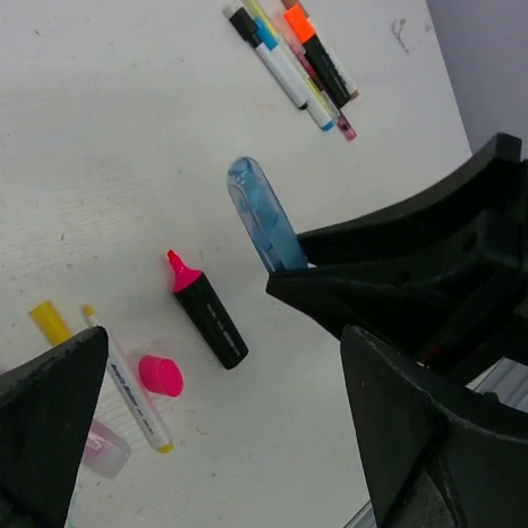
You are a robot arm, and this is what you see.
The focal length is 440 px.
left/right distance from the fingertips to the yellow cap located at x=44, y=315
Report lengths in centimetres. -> Left: 11.7cm.
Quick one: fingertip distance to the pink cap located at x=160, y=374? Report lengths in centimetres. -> 14.5cm.
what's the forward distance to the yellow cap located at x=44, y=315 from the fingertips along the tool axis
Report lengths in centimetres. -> 7.1cm.
